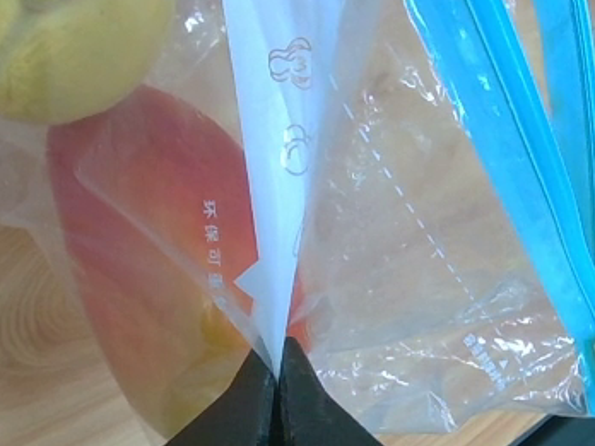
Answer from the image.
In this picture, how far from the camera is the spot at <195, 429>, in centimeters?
About 8.9cm from the camera.

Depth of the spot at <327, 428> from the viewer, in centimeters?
9.1cm, roughly.

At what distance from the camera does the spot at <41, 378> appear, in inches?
9.7in.

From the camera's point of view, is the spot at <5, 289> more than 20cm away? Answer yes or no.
yes

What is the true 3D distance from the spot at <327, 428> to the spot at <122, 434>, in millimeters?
My estimate is 192mm.

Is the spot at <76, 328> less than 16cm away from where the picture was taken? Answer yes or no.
no

